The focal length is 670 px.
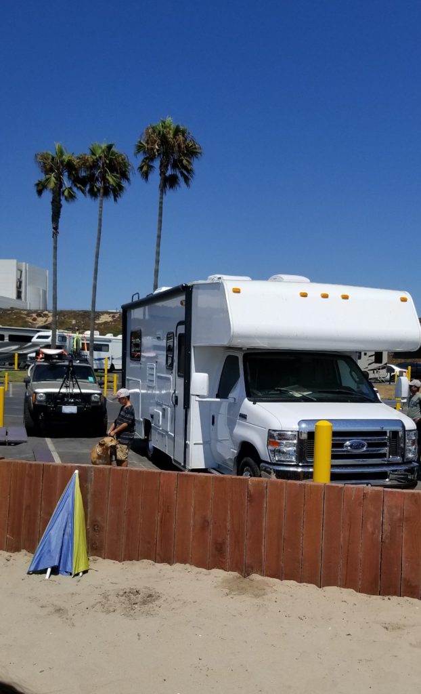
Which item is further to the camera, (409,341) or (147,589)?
(409,341)

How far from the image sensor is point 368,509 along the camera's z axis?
18.6ft

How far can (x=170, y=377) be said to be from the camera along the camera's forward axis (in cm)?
970

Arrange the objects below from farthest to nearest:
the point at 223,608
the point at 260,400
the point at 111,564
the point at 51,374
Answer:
the point at 51,374, the point at 260,400, the point at 111,564, the point at 223,608

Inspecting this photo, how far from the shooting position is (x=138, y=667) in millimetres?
4363

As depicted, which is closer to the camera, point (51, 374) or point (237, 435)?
point (237, 435)

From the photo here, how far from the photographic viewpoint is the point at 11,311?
67.9m

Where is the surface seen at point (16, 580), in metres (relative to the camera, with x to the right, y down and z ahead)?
(-1.71, 2.05, 5.87)

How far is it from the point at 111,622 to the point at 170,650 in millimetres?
634

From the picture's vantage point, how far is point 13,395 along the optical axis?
2489 centimetres

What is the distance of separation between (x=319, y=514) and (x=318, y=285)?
329 centimetres

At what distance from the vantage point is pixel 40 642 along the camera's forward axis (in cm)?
472

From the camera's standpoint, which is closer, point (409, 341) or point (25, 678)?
point (25, 678)

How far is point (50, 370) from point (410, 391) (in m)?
8.00

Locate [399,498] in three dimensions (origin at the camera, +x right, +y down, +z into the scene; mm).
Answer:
(1597, 1277, 5625)

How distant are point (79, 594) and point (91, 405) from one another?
8.80 metres

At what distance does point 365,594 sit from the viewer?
5.60 metres

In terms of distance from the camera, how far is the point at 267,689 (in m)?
4.12

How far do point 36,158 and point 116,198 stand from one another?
14.8 ft

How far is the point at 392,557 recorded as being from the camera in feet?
18.3

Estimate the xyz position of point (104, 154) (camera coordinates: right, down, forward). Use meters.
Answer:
(-5.32, -9.67, 33.47)

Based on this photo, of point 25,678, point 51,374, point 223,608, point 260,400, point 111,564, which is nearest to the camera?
point 25,678

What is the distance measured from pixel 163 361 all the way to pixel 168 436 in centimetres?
116
